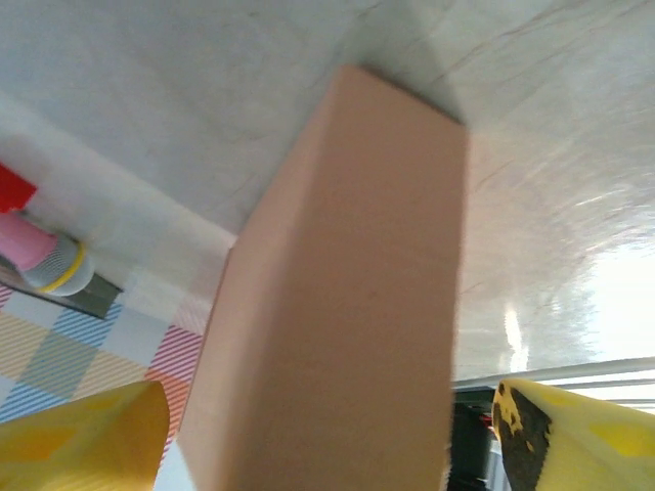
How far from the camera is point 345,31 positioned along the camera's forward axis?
3.75 inches

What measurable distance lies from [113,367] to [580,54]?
0.752 metres

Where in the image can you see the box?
(338, 307)

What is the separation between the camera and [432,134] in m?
0.101

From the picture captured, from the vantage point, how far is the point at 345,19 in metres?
0.093

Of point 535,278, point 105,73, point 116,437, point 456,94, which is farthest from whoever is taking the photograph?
point 535,278

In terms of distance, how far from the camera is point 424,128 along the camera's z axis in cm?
10.1

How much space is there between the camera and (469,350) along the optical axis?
0.274 m

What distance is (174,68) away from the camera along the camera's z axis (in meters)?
0.125

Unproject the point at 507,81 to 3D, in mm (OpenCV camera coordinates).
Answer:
(43, -39, 93)

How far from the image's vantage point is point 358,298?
8.3 centimetres

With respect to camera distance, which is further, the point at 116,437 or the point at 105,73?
the point at 105,73

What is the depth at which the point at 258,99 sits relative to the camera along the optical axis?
0.412 feet

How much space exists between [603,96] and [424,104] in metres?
0.040

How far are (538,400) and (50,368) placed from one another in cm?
77.0

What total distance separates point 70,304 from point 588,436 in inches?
21.71

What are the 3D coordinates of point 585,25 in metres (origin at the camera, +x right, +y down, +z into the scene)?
(0.051, -0.043, 0.077)

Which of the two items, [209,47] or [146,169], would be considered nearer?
[209,47]
